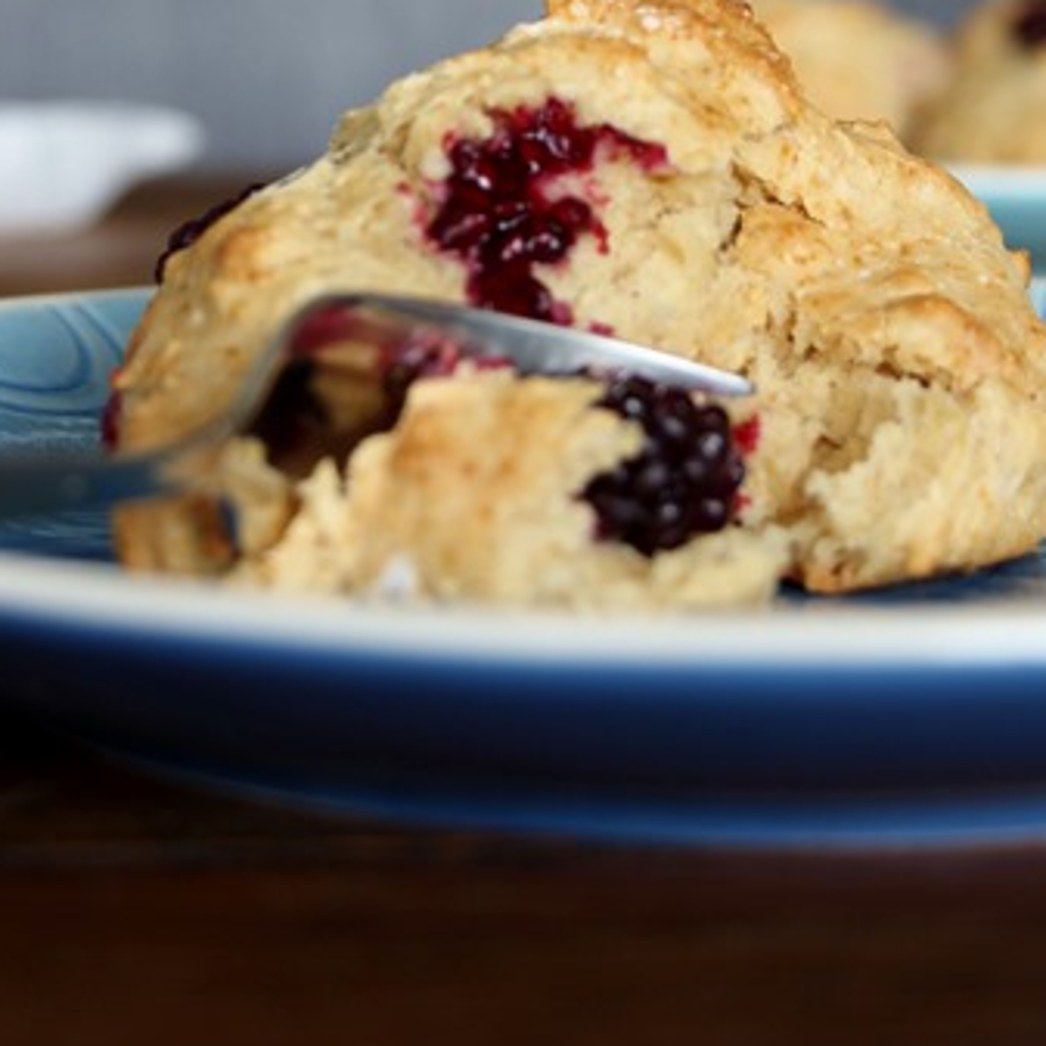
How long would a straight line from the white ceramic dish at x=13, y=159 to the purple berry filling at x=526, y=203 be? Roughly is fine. 0.38 m
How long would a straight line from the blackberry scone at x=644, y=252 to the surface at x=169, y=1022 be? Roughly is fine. 0.12 m
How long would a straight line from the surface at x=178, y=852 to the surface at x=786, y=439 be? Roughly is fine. 0.10 m
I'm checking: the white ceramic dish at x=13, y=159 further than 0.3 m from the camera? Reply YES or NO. YES
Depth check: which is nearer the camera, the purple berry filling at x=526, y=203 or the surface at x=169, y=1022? The surface at x=169, y=1022
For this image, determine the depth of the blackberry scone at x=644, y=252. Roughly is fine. 0.38 m
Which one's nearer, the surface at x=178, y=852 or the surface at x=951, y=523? The surface at x=178, y=852
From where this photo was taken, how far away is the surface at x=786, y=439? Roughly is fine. 0.38 m
